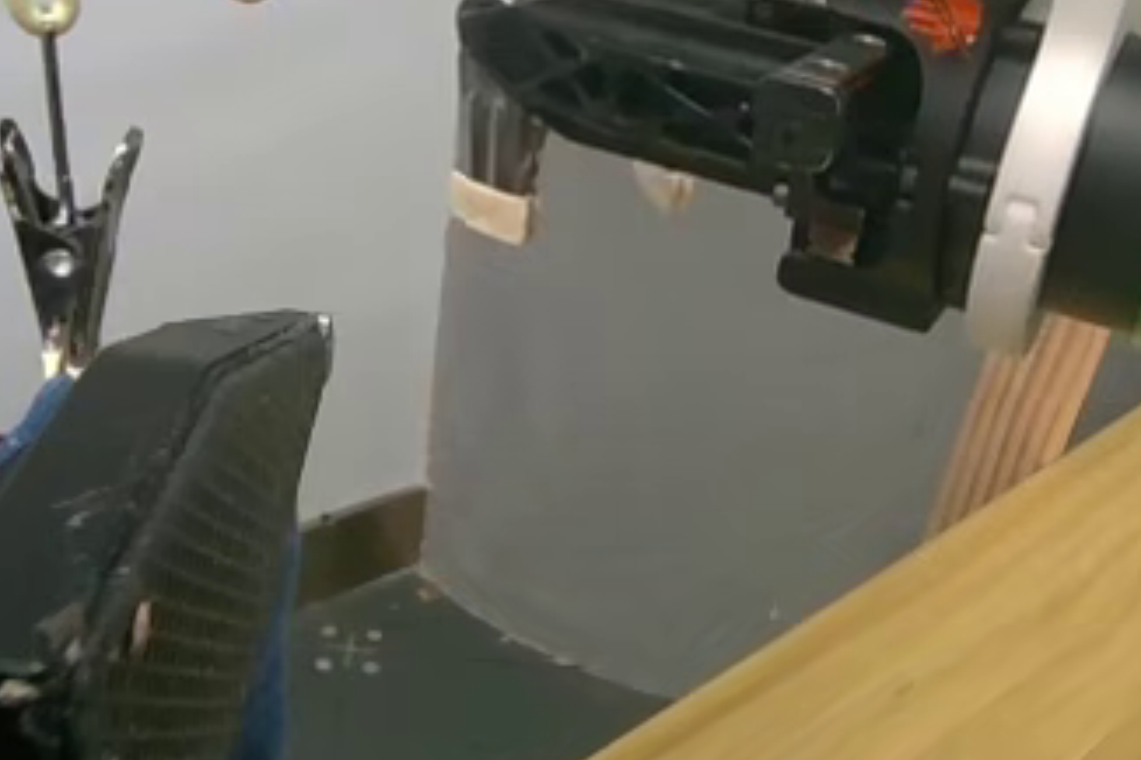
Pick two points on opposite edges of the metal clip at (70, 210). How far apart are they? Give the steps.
Actual size ≈ 2.1 cm
Endpoints: (4, 196), (117, 221)
Size in pixels = sqrt((117 - 4)^2 + (221 - 196)^2) = 116 px
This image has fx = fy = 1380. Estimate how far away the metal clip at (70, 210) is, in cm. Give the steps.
Distance = focal length * actual size / size in pixels = 1380 * 2.1 / 116 = 25.0 cm
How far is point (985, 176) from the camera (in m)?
0.208
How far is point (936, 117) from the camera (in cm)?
21.0
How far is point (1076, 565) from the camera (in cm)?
51.7
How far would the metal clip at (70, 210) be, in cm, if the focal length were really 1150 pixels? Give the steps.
Distance = focal length * actual size / size in pixels = 1150 * 2.1 / 116 = 20.8 cm
